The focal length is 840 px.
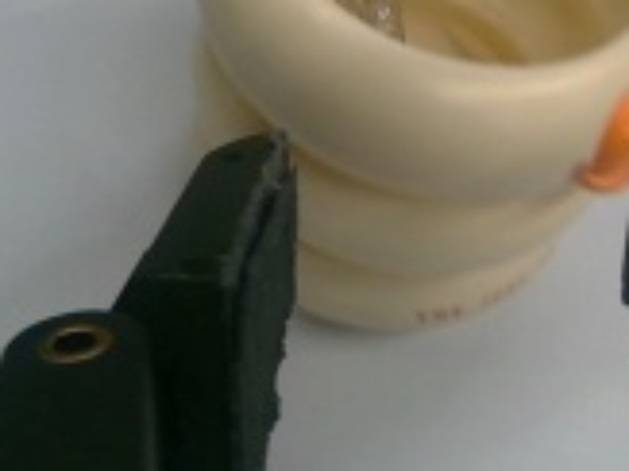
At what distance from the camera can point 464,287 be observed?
0.197 meters

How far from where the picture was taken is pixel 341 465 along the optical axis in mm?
208

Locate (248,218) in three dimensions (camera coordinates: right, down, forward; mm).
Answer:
(-6, -2, 84)

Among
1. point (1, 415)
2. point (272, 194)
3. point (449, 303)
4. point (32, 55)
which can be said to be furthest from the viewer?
point (32, 55)

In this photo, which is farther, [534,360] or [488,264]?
[534,360]

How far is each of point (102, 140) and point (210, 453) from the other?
0.175m

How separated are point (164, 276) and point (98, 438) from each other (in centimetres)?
1.7

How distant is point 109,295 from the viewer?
0.220 meters

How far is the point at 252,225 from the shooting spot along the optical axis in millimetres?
84

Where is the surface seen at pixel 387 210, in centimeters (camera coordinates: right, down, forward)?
(1.5, -0.5, 16.5)

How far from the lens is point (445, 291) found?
0.645 ft

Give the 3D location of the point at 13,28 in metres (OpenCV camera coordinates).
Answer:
(-0.089, -0.062, 0.254)

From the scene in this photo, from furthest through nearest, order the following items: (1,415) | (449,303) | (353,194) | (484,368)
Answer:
(484,368)
(449,303)
(353,194)
(1,415)

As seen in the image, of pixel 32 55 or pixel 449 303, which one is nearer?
pixel 449 303

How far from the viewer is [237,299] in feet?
0.249

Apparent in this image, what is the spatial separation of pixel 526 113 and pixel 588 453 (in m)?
0.113

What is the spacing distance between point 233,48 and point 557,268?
0.130 metres

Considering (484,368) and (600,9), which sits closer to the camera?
(600,9)

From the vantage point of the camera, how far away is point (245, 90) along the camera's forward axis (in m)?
0.155

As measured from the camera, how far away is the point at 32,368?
68 mm

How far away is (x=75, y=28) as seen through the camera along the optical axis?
0.841 feet

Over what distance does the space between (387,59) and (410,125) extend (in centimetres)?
1.2

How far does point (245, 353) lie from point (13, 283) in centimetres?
15.7
